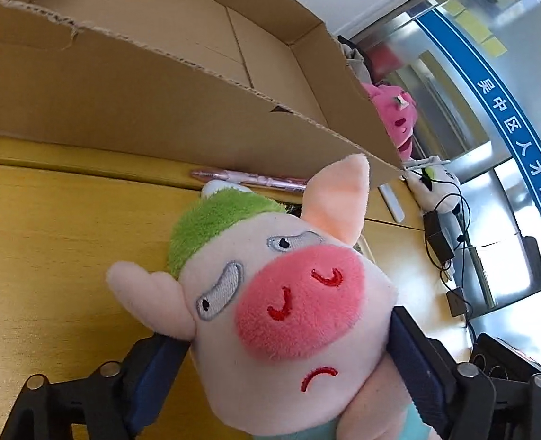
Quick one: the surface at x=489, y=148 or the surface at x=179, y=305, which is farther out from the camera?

The surface at x=489, y=148 is the farther one.

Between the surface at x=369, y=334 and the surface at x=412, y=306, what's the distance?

Around 35.1 centimeters, point to point.

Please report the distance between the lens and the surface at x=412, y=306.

Its depth is about 38.1 centimeters.

